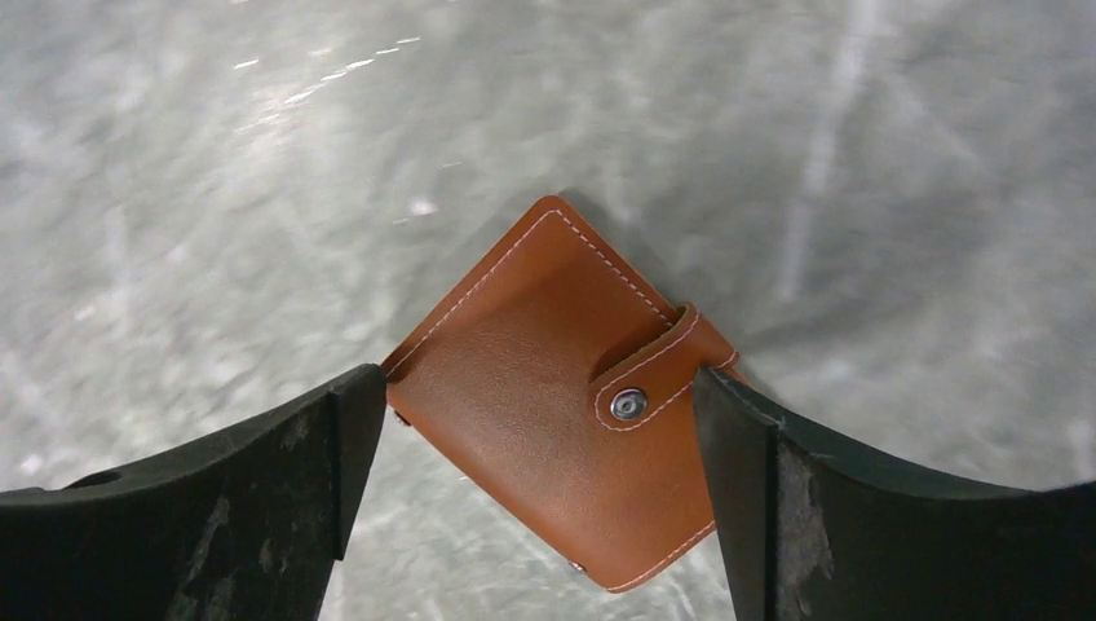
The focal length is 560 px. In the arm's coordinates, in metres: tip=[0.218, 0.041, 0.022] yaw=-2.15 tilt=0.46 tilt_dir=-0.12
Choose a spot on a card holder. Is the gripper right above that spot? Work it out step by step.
Card holder: pixel (542, 351)
Going straight down, the gripper lands at: (539, 370)
Gap right in the image ≈ 0.001 m
Gap up in the image ≈ 0.006 m
Image right, in the arm's axes = (cos(yaw), sin(yaw)) = (cos(-2.15), sin(-2.15)) = (-0.547, -0.837)
Image up, in the arm's axes = (-sin(yaw), cos(yaw)) = (0.837, -0.547)
Move = gap right * image right + gap up * image up = 0.001 * (-0.547, -0.837) + 0.006 * (0.837, -0.547) = (0.004, -0.004) m
Target = tip + move = (0.218, 0.041) + (0.004, -0.004) = (0.222, 0.037) m
Distance to move = sqrt(0.004^2 + (-0.004)^2) = 0.006 m
Lined up (within 0.02 m)? 0.006 < 0.02, so yes
